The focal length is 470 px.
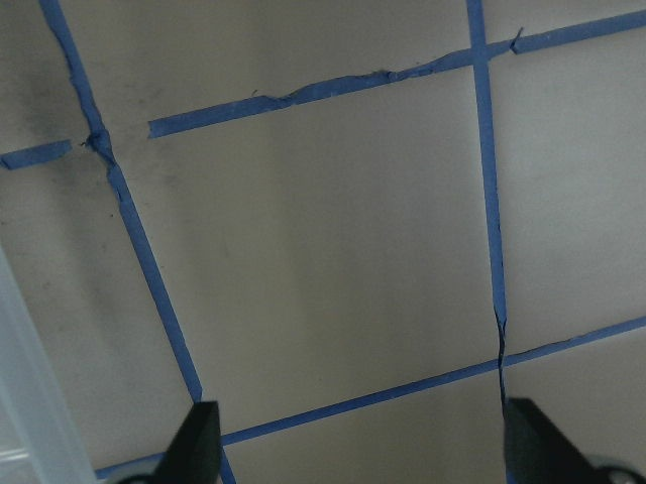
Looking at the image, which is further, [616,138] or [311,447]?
[311,447]

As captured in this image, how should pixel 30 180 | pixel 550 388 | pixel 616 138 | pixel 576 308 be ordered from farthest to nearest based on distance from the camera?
1. pixel 550 388
2. pixel 576 308
3. pixel 616 138
4. pixel 30 180

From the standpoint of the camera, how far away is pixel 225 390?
0.352 metres

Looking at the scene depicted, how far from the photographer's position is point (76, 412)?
33.8 cm

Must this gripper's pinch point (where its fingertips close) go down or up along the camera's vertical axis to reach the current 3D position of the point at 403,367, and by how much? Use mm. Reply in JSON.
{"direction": "down", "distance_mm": 42}

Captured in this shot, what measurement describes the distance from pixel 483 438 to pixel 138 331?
304mm

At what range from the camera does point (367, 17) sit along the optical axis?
28.1 cm

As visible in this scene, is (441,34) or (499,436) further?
(499,436)

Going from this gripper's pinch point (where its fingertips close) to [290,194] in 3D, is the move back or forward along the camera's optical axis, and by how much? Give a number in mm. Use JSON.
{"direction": "forward", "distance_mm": 150}

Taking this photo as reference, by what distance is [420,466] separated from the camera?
0.410 metres

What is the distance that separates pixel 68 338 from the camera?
0.318 m

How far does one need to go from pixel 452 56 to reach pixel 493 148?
0.068 m

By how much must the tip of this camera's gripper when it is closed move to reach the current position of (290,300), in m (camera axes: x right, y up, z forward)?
(-0.039, 0.015, 0.176)

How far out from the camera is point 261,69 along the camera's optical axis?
281 mm

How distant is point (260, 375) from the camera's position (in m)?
0.353

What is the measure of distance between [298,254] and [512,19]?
0.675ft

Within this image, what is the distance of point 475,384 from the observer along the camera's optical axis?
1.275 ft

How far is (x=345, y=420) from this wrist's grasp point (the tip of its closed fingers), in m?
0.237

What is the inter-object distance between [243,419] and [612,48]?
1.232 feet

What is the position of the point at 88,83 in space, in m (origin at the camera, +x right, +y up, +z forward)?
(-0.139, 0.090, 0.269)

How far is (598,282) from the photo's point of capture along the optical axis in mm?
374

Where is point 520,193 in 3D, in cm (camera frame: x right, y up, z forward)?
(13.8, 3.3, 33.6)

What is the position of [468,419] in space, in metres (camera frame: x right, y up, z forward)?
(0.120, -0.156, 0.400)

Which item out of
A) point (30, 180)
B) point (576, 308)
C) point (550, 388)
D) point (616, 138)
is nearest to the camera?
point (30, 180)

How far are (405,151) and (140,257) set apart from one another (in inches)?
7.44

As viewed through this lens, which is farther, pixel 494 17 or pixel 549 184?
pixel 549 184

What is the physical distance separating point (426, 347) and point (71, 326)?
0.848 ft
